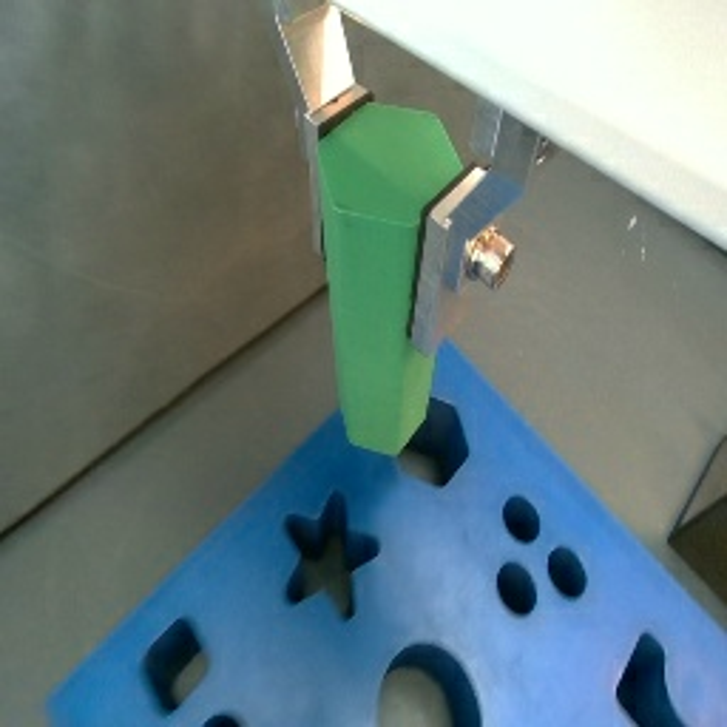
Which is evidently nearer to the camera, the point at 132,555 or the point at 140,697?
the point at 140,697

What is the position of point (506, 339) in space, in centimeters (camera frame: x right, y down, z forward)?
(11.4, -1.5, 33.4)

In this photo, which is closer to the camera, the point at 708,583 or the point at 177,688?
the point at 177,688

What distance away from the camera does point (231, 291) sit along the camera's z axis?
299mm

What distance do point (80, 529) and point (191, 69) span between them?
0.215 m

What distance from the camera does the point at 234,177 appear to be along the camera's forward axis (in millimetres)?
293

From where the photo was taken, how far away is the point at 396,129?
0.442ft

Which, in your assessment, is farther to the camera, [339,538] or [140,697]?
[339,538]

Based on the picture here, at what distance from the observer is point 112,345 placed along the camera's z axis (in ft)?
0.862

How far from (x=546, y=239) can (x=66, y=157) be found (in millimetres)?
357

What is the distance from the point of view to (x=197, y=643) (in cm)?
21.4

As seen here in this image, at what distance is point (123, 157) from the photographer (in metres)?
0.256

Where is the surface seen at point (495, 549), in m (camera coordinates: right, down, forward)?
(0.067, 0.065, 0.210)

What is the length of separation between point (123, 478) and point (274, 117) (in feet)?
0.659

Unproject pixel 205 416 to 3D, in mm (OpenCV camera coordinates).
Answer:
(-97, 24, 290)

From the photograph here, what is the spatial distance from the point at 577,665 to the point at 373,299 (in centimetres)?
15.5

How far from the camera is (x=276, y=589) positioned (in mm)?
197

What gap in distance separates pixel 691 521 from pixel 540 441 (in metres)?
0.104

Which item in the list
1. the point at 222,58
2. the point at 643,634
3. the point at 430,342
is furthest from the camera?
the point at 222,58

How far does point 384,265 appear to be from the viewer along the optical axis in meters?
0.124

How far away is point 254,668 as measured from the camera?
0.597ft

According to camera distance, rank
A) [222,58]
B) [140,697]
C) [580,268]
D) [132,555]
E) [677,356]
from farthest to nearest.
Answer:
[580,268], [677,356], [222,58], [132,555], [140,697]

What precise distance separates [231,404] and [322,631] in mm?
141
